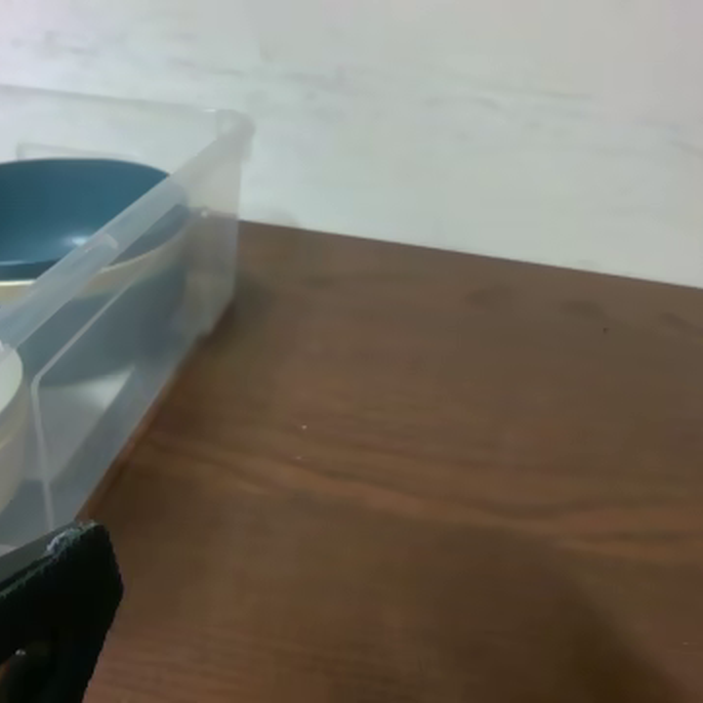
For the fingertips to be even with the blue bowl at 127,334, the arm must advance 22 centimetres.
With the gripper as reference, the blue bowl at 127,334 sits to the left.
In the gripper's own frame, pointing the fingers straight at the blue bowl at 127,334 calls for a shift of 15 centimetres left and 6 centimetres down.
